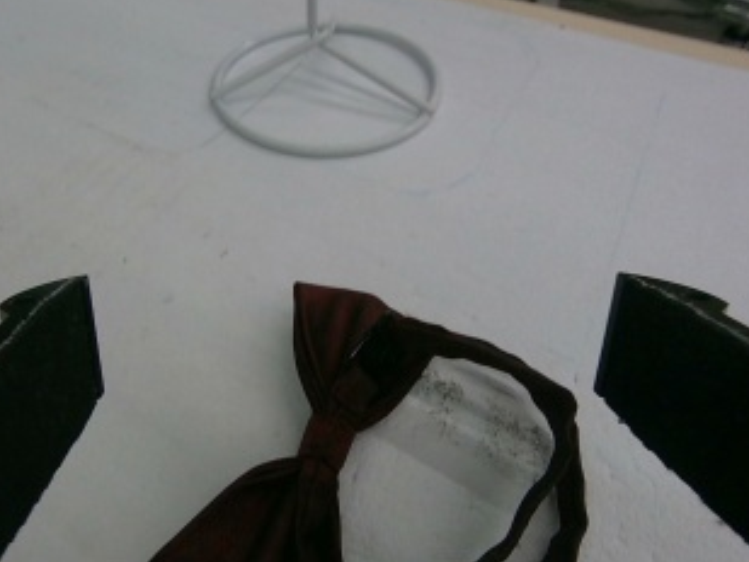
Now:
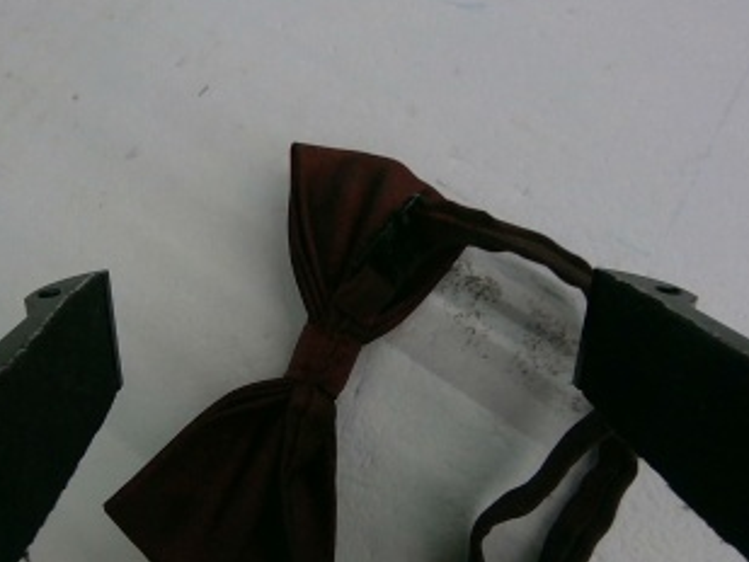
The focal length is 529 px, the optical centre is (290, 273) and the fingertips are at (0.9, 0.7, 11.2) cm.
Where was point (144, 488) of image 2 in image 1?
[181, 548]
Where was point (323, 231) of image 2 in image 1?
[321, 344]
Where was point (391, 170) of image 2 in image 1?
[369, 302]
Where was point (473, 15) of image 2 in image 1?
[421, 199]
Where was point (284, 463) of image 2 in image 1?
[298, 525]
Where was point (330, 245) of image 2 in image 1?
[327, 355]
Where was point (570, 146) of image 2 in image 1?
[503, 284]
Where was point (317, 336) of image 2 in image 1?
[320, 421]
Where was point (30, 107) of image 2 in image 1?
[89, 268]
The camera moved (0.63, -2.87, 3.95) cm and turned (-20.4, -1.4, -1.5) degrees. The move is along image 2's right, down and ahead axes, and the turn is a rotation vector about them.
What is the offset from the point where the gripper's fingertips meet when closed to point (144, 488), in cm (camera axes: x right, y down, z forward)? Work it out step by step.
Same point in image 1: (181, 548)
Lens distortion: small
Corrected for the turn = (181, 548) rotated by (20.4, 1.4, 1.5) degrees = (201, 336)
Shift in y = 336 - 488 = -152 px
Pixels from centre = 336 - 273 = 63 px
Depth = (focal length · move down - pixels from centre · move ahead) / shift = (529 · (-2.87) - 63 · 3.95) / (-152) = (-1518.23 - 248.85) / (-152) = -1767.08 / (-152) = 11.6 cm
Right of the camera = (x - centre x) · depth / focal length = (144 - 290) · 11.6 / 529 = -3.2 cm
Down from the camera = (y - centre y) · depth / focal length = (488 - 273) · 11.6 / 529 = 4.7 cm
Offset = (right, down, depth) - fingertips = (-3.2, 4.7, 11.6) - (0.9, 0.7, 11.2) = (-4.1, 4.0, 0.4) cm
Would the fingertips close on that exact spot? no
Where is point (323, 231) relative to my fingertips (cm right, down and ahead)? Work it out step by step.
Same point in image 1: (321, 344)
Lens distortion: small
Corrected for the turn = (321, 344) rotated by (20.4, 1.4, 1.5) degrees = (335, 154)
Shift in y = 154 - 231 = -77 px
Pixels from centre = 154 - 273 = -119 px
Depth = (focal length · move down - pixels from centre · move ahead) / shift = (529 · (-2.87) - (-119) · 3.95) / (-77) = (-1518.23 - (-470.05)) / (-77) = -1048.18 / (-77) = 13.6 cm
Right of the camera = (x - centre x) · depth / focal length = (323 - 290) · 13.6 / 529 = 0.8 cm
Down from the camera = (y - centre y) · depth / focal length = (231 - 273) · 13.6 / 529 = -1.1 cm
Offset = (right, down, depth) - fingertips = (0.8, -1.1, 13.6) - (0.9, 0.7, 11.2) = (-0.1, -1.8, 2.4) cm
Would the fingertips close on that exact spot? no
